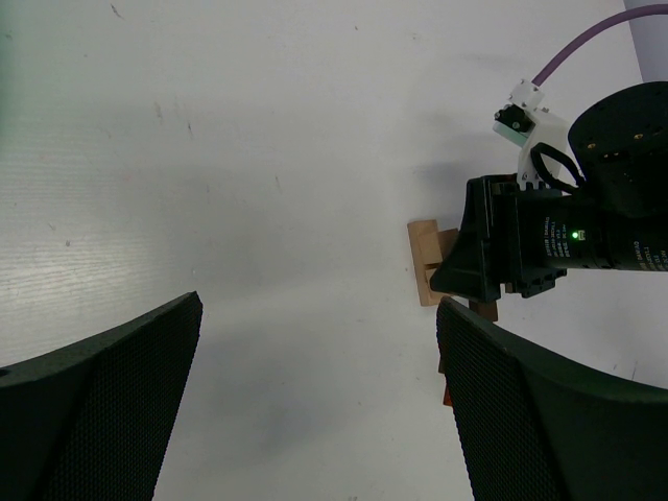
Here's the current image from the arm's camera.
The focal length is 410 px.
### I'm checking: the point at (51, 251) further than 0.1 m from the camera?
yes

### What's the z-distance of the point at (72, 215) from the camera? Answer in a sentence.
The scene depth at the point at (72, 215) is 0.301 m.

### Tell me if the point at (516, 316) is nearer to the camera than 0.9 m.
yes

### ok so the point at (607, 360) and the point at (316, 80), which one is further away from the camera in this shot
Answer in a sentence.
Comparing the point at (316, 80) and the point at (607, 360), the more distant object is the point at (607, 360).

